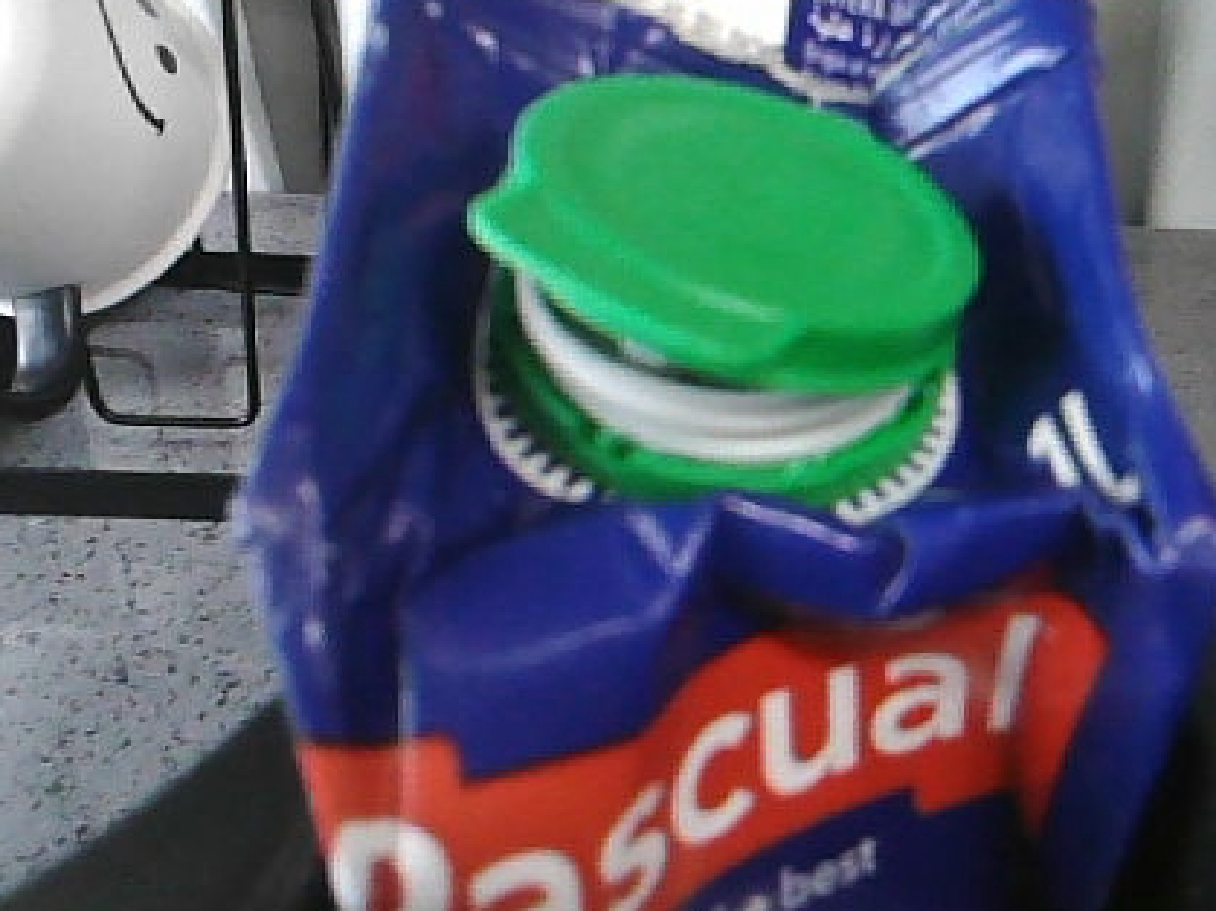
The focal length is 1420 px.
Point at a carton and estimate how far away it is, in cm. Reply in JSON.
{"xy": [753, 593], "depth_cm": 7.2}
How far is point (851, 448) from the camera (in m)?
0.076
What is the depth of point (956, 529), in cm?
7.3
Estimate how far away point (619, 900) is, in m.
0.072
